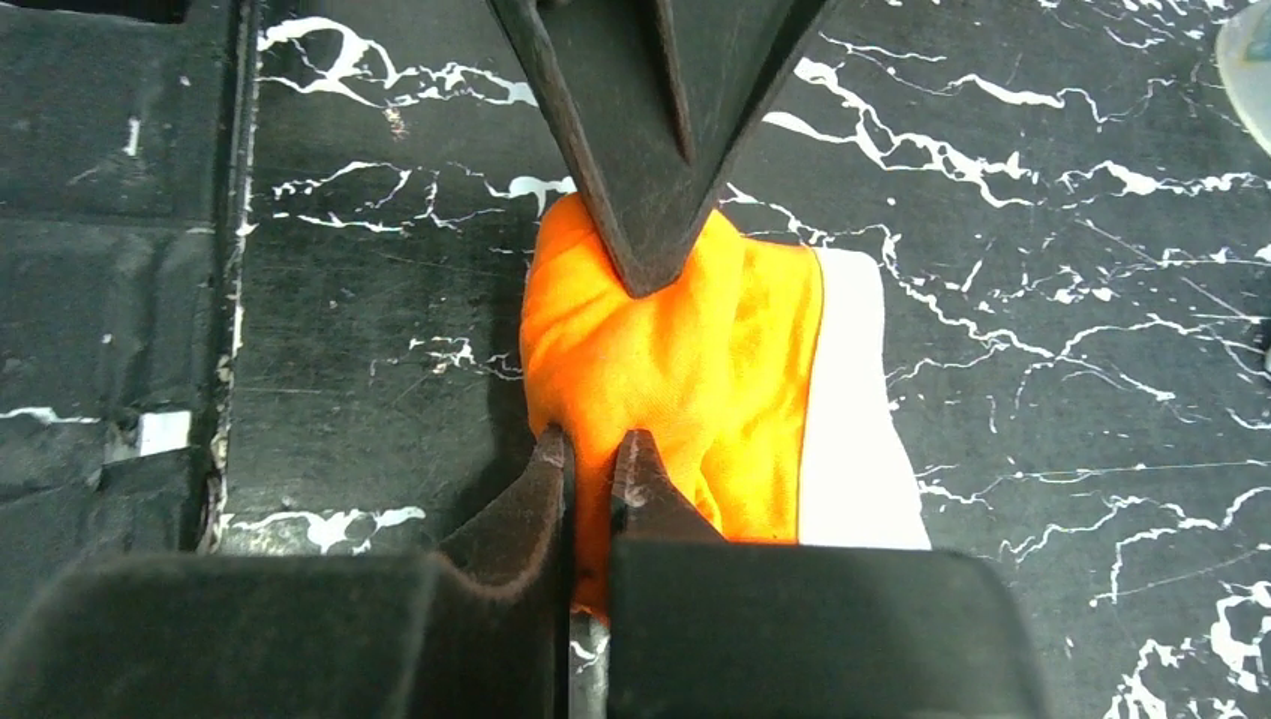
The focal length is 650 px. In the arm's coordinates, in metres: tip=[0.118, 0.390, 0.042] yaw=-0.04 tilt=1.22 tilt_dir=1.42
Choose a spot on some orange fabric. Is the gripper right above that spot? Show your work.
Orange fabric: at (681, 363)
Where the gripper would land: (575, 465)
Offset right in the picture ~ 0.015 m
Offset up in the picture ~ 0.018 m
Picture right, in the arm's axes = (cos(yaw), sin(yaw)) = (cos(-0.04), sin(-0.04)) = (0.999, -0.040)
Picture up, in the arm's axes = (-sin(yaw), cos(yaw)) = (0.040, 0.999)
Move = offset right * picture right + offset up * picture up = 0.015 * (0.999, -0.040) + 0.018 * (0.040, 0.999) = (0.016, 0.017) m
Goal = tip + move = (0.118, 0.390) + (0.016, 0.017) = (0.134, 0.407) m
Distance to move = sqrt(0.016**2 + 0.017**2) = 0.023 m
Lined up (within 0.02 m)? 0.023 >= 0.02, so no
